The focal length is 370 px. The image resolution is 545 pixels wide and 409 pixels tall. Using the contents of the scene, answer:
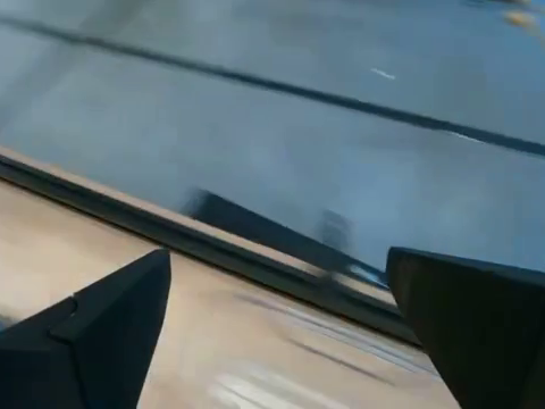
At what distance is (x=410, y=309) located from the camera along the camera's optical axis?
0.10 m

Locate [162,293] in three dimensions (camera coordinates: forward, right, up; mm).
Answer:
(98, -30, -24)

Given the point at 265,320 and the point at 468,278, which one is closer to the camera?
the point at 468,278

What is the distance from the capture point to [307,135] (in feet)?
3.94

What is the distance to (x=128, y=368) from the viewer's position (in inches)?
3.01

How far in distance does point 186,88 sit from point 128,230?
112.4 cm

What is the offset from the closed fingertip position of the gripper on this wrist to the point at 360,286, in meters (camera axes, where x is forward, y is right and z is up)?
(0.177, 0.063, -0.045)

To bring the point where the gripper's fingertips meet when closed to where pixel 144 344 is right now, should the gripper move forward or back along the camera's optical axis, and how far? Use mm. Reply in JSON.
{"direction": "back", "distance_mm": 25}

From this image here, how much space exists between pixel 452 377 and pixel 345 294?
0.665 feet

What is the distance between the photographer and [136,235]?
333 mm

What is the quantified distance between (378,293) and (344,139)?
0.95 metres

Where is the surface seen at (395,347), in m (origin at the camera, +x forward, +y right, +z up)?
(0.283, 0.092, -0.107)

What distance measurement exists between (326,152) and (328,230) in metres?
0.27

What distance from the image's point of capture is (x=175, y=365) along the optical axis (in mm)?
272

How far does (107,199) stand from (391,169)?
36.57 inches

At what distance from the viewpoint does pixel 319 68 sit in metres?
1.30

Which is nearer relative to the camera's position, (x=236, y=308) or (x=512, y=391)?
(x=512, y=391)

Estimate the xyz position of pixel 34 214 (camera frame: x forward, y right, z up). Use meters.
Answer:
(0.345, -0.232, -0.009)

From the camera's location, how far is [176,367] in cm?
27.1

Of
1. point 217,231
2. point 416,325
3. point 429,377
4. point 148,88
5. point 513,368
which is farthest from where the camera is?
point 148,88

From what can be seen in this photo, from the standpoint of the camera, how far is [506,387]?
0.07 metres

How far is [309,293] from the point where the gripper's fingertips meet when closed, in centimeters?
19.0

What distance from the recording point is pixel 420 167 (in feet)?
3.65

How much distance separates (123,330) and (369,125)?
3.997ft

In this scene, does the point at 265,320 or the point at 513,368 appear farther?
the point at 265,320

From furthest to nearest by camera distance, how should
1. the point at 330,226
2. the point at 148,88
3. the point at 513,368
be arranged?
the point at 148,88
the point at 330,226
the point at 513,368

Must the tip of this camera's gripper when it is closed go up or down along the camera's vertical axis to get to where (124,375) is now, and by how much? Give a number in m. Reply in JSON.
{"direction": "down", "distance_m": 0.017}
